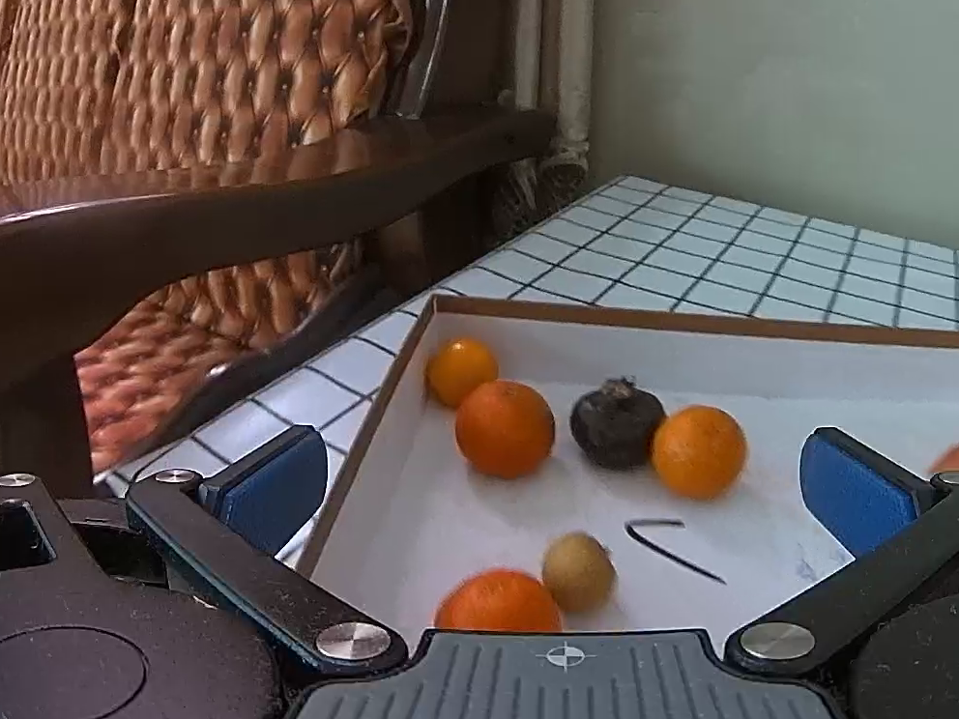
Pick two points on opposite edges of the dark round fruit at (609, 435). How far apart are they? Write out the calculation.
True span ≈ 4.1 cm
Edge pixels: (597, 467), (631, 379)
Apparent span = √((631 - 597)² + (467 - 379)²) = 94 px
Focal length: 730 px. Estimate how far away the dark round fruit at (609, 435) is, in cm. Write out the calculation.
Depth = focal length · true span / apparent span = 730 · 4.1 / 94 = 31.8 cm
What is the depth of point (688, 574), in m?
0.26
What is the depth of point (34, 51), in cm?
92.9
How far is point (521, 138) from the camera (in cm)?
64.5
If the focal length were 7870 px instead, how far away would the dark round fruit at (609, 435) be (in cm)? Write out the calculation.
Depth = focal length · true span / apparent span = 7870 · 4.1 / 94 = 343.3 cm
